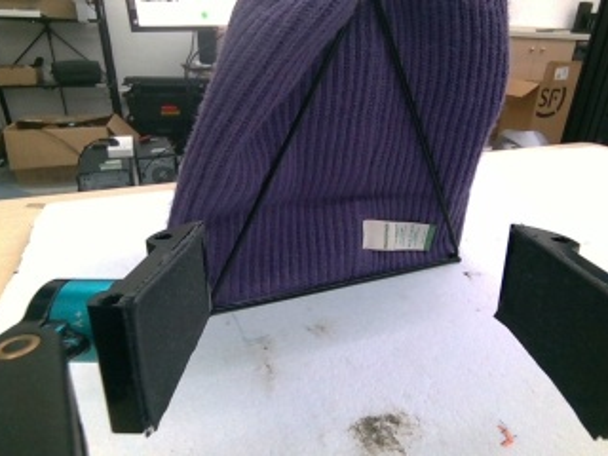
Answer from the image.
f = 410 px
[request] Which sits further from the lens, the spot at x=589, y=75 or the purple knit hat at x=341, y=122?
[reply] The spot at x=589, y=75, it's more distant.
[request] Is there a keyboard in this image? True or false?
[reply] False
